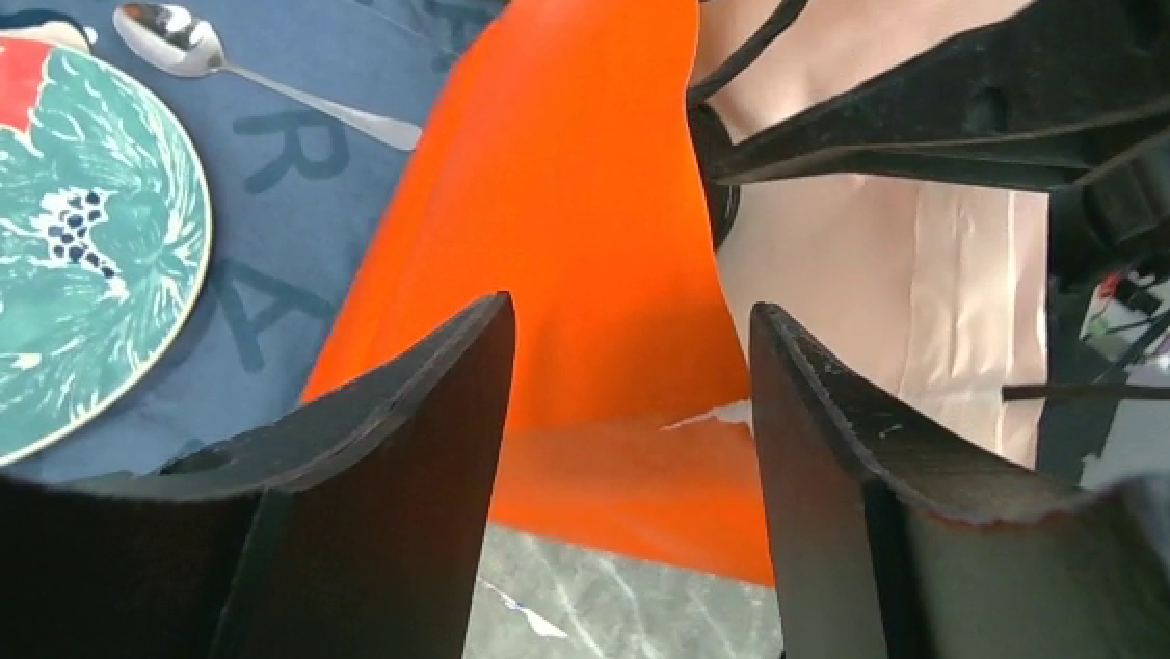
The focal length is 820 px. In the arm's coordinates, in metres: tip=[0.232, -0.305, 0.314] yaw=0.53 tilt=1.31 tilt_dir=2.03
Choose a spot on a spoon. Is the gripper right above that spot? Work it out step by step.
Spoon: pixel (173, 40)
Where the gripper would land: (605, 353)
Offset right in the image ≈ -0.199 m
Offset up in the image ≈ 0.218 m
Image right, in the arm's axes = (cos(yaw), sin(yaw)) = (cos(0.53), sin(0.53)) = (0.863, 0.506)
Image up, in the arm's axes = (-sin(yaw), cos(yaw)) = (-0.506, 0.863)
Move = offset right * image right + offset up * image up = -0.199 * (0.863, 0.506) + 0.218 * (-0.506, 0.863) = (-0.282, 0.087) m
New position = tip + move = (0.232, -0.305) + (-0.282, 0.087) = (-0.050, -0.218) m
Distance to move = sqrt((-0.282)^2 + 0.087^2) = 0.295 m
Lined up (within 0.02 m)? 0.295 >= 0.02, so no
